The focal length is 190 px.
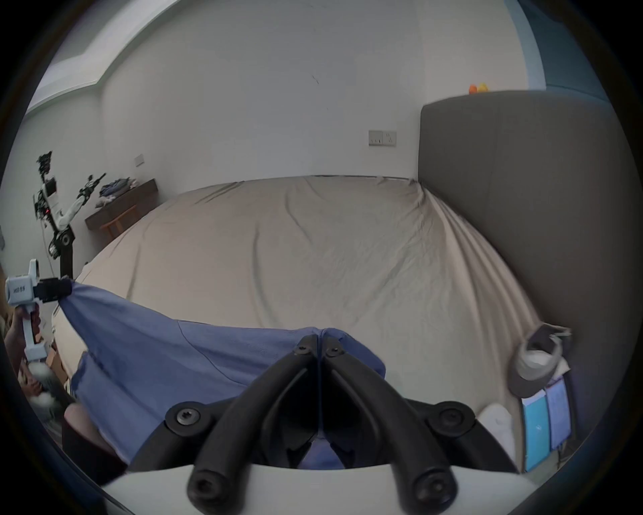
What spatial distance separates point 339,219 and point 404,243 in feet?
0.785

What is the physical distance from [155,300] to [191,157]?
4.352 feet

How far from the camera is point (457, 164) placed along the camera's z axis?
1.895 ft

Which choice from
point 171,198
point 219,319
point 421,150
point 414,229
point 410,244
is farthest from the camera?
point 171,198

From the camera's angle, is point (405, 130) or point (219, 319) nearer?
point (219, 319)

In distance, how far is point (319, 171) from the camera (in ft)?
3.830

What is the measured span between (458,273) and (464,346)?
7.72 inches

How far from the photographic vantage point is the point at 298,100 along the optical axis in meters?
0.891

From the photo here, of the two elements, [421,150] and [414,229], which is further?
[421,150]

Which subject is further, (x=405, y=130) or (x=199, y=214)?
(x=405, y=130)

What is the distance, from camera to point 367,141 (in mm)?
1013

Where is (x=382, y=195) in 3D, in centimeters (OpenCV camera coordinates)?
(28.0, -28.8, 81.8)

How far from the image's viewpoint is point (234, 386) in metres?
0.211

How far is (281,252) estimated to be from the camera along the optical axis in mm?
499

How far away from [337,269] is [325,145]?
964mm

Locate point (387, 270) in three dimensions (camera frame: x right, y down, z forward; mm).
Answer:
(151, 28, 417)

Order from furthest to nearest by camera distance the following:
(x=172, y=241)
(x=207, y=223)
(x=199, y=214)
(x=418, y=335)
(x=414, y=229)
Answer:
(x=199, y=214), (x=207, y=223), (x=172, y=241), (x=414, y=229), (x=418, y=335)

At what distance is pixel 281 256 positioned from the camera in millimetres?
485

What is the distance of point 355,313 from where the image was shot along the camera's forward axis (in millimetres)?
330

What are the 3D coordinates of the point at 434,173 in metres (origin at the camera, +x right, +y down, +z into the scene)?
(0.582, -0.435, 0.805)

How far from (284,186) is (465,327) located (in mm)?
1035

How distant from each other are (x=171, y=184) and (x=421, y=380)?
202.3cm

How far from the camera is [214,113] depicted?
93.2 centimetres
